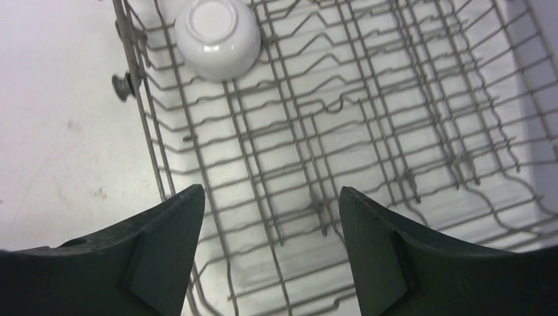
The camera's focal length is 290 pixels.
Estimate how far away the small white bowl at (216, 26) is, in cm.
35.2
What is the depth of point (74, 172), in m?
0.365
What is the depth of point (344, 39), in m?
0.399
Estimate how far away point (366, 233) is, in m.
0.107
